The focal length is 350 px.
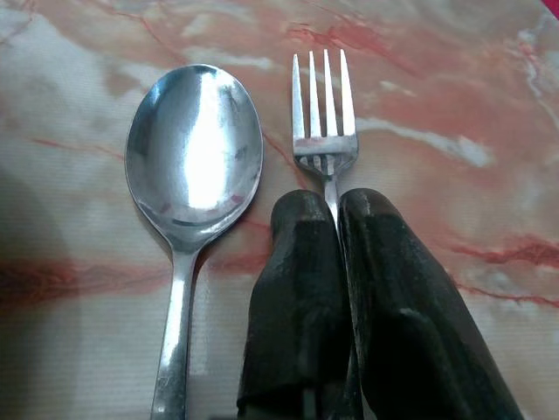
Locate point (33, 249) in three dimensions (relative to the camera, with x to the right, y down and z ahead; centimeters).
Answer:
(-6.6, 1.1, 9.4)

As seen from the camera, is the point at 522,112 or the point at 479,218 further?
the point at 522,112

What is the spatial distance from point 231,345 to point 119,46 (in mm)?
122

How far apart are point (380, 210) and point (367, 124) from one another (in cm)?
7.1

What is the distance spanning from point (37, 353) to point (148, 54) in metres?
0.111

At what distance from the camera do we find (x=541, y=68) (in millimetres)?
206

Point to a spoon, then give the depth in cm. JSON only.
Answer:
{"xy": [194, 144], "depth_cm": 12.2}

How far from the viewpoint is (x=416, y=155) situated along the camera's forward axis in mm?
139

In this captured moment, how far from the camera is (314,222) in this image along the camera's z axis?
79mm

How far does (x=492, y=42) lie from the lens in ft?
0.686

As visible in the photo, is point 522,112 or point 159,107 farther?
point 522,112

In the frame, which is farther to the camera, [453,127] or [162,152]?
[453,127]

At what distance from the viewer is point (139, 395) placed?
0.265 feet

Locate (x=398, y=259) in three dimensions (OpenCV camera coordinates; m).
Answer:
(0.021, 0.009, 0.064)

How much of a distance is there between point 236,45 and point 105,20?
0.181 ft

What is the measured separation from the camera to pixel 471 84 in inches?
7.03

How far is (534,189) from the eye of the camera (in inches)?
5.72

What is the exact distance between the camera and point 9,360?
0.264ft

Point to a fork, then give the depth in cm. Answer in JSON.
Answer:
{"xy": [326, 148], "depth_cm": 13.7}
